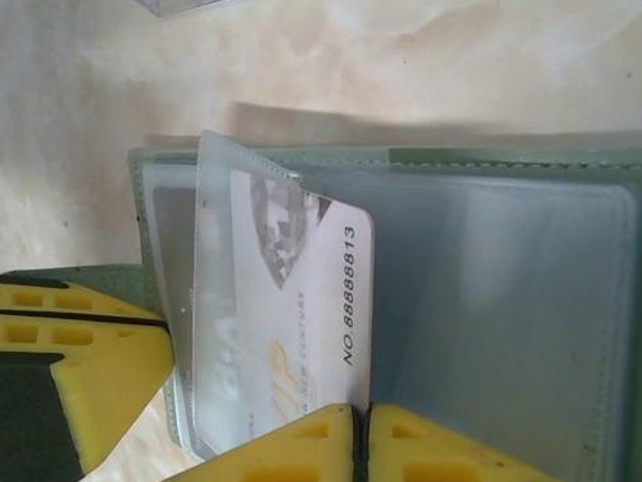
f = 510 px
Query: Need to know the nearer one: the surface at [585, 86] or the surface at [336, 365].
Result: the surface at [585, 86]
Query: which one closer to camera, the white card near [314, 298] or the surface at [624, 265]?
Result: the surface at [624, 265]
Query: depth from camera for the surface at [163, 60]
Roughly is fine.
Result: 16 cm
